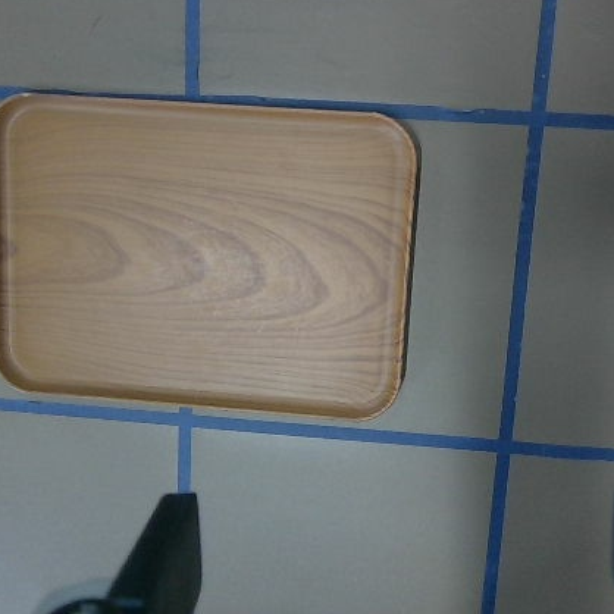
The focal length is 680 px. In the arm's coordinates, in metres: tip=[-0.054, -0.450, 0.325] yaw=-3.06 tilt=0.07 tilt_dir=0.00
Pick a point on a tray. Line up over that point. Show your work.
Tray: pixel (206, 254)
Going straight down, the gripper lands at: (402, 293)
Error right in the picture ≈ -0.145 m
Error up in the picture ≈ 0.030 m
Picture right, in the arm's axes = (cos(yaw), sin(yaw)) = (cos(-3.06), sin(-3.06)) = (-0.997, -0.082)
Picture up, in the arm's axes = (-sin(yaw), cos(yaw)) = (0.082, -0.997)
Move = error right * picture right + error up * picture up = -0.145 * (-0.997, -0.082) + 0.030 * (0.082, -0.997) = (0.147, -0.018) m
New position = tip + move = (-0.054, -0.450) + (0.147, -0.018) = (0.093, -0.468) m
Length of the move = sqrt(0.147^2 + (-0.018)^2) = 0.148 m
Already lined up (within 0.02 m)? 0.148 >= 0.02, so no
